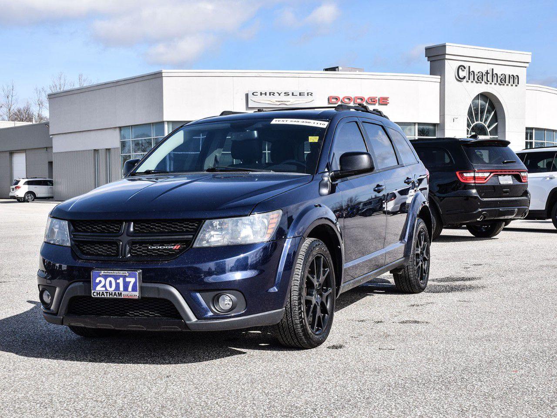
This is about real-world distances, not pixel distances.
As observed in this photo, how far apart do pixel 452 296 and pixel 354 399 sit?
3557 mm

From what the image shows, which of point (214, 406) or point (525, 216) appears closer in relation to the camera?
point (214, 406)

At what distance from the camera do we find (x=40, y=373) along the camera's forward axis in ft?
14.1

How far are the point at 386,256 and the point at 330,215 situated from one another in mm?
1494

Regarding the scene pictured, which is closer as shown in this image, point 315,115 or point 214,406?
point 214,406

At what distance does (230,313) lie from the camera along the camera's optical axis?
14.0ft

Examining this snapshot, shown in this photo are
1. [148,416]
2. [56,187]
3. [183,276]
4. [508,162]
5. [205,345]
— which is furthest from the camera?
[56,187]

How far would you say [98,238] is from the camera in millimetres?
4359

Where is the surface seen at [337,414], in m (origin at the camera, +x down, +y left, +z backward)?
(1.06, -0.30, -3.49)

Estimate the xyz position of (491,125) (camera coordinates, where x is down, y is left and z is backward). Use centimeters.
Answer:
(-525, -1344, -4278)

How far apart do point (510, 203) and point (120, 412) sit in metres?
9.64

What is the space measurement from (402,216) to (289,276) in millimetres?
2564

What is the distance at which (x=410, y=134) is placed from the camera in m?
39.2

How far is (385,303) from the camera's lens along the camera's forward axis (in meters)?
6.66

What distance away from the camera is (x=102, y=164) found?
42469 mm

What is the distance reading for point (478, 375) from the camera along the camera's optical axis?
418 cm

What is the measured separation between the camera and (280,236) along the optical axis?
173 inches

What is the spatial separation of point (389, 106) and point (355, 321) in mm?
33915

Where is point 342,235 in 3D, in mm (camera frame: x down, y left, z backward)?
(207, -497, -5258)

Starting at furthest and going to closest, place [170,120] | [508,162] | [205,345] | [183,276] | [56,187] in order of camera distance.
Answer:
[56,187] → [170,120] → [508,162] → [205,345] → [183,276]

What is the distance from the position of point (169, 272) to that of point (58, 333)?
1.81 m

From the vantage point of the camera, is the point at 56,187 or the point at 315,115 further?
the point at 56,187

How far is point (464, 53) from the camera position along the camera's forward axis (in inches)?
1577
